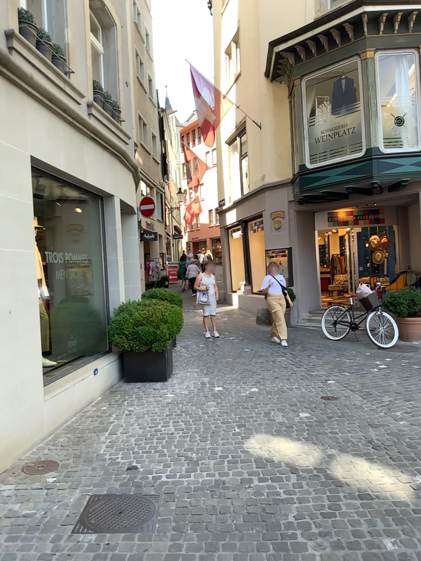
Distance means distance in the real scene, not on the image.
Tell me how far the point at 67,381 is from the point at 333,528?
10.2 ft

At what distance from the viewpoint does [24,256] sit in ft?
13.6

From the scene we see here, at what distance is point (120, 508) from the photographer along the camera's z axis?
10.3 ft

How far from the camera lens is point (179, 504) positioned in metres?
3.17

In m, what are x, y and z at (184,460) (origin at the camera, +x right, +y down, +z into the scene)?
(-0.22, 1.50, 3.87)

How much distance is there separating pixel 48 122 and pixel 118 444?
3.27 meters

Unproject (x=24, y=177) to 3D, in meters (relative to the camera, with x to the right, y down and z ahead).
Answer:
(-1.69, -0.92, 4.23)

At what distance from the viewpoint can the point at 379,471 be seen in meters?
3.56

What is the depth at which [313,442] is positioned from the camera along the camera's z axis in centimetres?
416

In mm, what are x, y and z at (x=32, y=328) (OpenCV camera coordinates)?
(-1609, 450, 4219)

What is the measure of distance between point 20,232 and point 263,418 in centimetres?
297

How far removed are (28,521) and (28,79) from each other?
3.66m

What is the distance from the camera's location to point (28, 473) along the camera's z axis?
12.1ft

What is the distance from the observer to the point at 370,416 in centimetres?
477

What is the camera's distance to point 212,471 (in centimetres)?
366

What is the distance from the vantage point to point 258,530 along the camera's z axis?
2.82 metres
